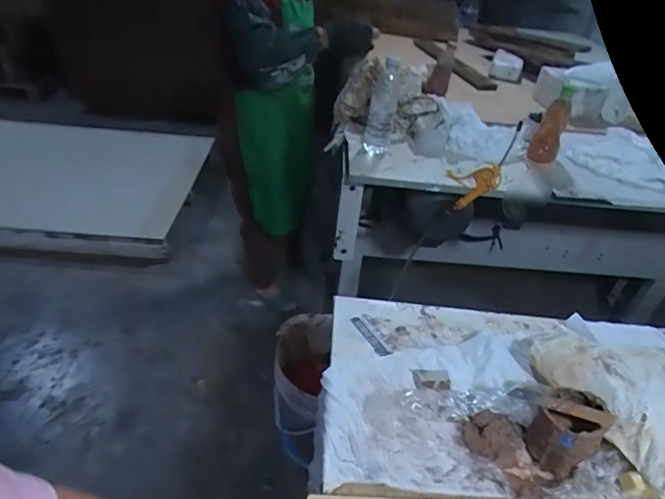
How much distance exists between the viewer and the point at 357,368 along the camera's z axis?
597 mm

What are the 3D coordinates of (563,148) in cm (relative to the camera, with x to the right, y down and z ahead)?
(58.6, -25.5, 117.4)

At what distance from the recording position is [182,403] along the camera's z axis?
58.43 inches

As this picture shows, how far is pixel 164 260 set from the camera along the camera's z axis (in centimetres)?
202.1

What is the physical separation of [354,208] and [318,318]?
0.400 metres

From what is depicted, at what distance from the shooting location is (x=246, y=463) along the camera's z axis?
1.364m

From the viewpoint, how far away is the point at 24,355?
1594 millimetres

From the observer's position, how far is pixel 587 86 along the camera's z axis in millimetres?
1349

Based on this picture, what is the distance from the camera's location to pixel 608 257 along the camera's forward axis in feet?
5.258

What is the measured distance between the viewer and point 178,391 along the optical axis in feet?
5.077

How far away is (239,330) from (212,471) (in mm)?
520

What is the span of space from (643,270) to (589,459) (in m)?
1.407

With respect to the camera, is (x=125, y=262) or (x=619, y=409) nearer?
(x=619, y=409)

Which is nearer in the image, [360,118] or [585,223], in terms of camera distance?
[360,118]

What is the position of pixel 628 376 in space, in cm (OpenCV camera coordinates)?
(34.5, 14.7, 53.9)

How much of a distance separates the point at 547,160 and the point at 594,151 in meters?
0.163

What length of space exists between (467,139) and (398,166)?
22.8 cm

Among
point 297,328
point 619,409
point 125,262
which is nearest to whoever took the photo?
point 619,409

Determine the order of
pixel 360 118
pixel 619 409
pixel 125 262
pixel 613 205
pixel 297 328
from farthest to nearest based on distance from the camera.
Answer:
pixel 125 262, pixel 297 328, pixel 360 118, pixel 613 205, pixel 619 409

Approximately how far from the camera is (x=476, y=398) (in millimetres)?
563

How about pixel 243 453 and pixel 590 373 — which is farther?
pixel 243 453

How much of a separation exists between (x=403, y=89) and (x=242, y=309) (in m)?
1.063

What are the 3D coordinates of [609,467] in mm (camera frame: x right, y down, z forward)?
(300, 236, 502)
